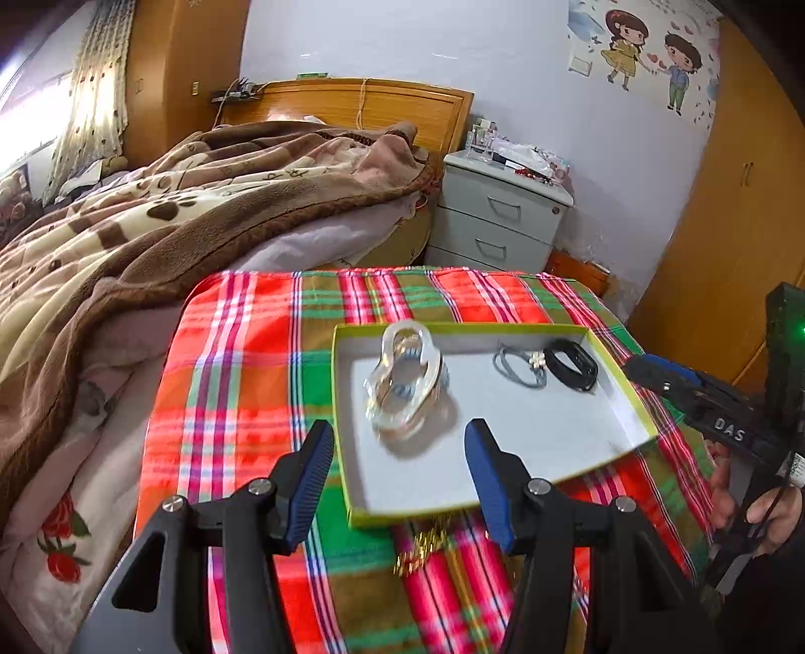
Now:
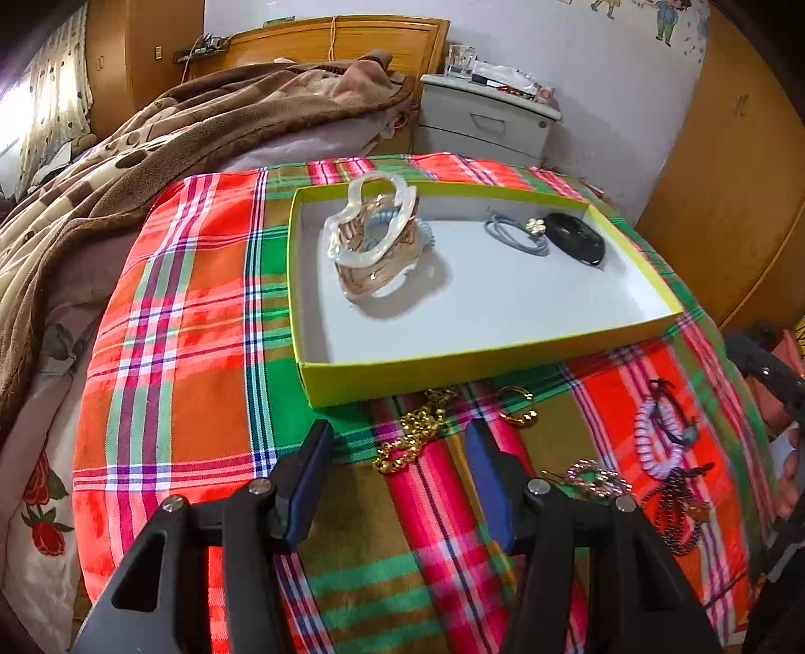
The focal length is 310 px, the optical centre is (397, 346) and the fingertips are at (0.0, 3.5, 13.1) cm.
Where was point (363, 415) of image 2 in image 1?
[387, 534]
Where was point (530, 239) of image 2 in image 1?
[531, 371]
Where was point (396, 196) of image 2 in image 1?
[422, 351]
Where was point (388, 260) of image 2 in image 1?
[414, 419]
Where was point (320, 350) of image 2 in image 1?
[357, 485]
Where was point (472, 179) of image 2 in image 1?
[487, 304]
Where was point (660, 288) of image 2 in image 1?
[641, 413]
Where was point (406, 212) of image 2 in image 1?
[431, 378]
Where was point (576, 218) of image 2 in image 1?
[576, 343]
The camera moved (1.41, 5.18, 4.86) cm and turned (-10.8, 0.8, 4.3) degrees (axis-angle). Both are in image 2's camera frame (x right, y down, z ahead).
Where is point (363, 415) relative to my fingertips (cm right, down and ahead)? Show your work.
In image 1: (387, 534)
Lens distortion: too large to triangulate
Depth by eye ≈ 13.3 cm
Right of the camera = (x − centre x) × depth / focal length = (363 − 397) × 13.3 / 310 = -1.5 cm
Down from the camera = (y − centre y) × depth / focal length = (415 − 346) × 13.3 / 310 = 3.0 cm
Offset = (right, down, depth) − fingertips = (-1.5, 3.0, 13.3) − (0.0, 3.5, 13.1) = (-1.5, -0.5, 0.2) cm
Is that point where the fingertips would close? yes
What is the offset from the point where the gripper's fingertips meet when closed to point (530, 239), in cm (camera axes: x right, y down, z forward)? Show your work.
In image 1: (531, 371)
Lens distortion: too large to triangulate
Depth by eye ≈ 23.5 cm
Right of the camera ≈ 11.2 cm
Down from the camera ≈ -9.0 cm
Offset = (right, down, depth) − fingertips = (11.2, -9.0, 23.5) − (0.0, 3.5, 13.1) = (11.2, -12.5, 10.4) cm
Is that point where the fingertips would close? no
